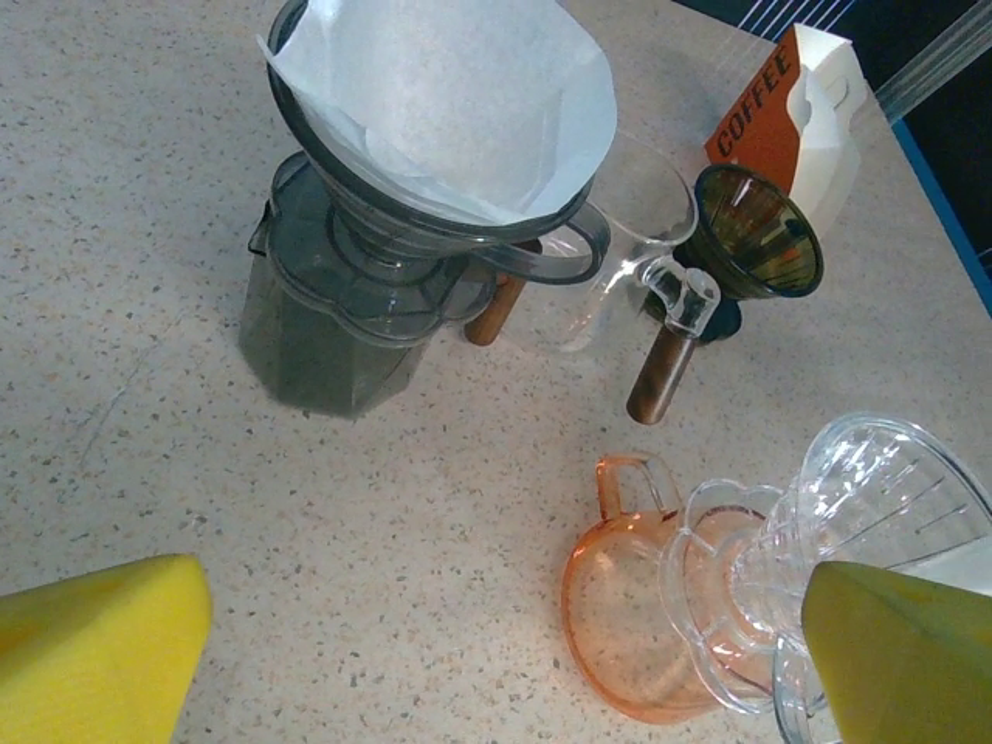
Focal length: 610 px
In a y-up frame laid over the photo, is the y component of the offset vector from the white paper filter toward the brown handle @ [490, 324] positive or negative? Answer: negative
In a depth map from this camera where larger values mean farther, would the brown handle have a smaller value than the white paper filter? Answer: no
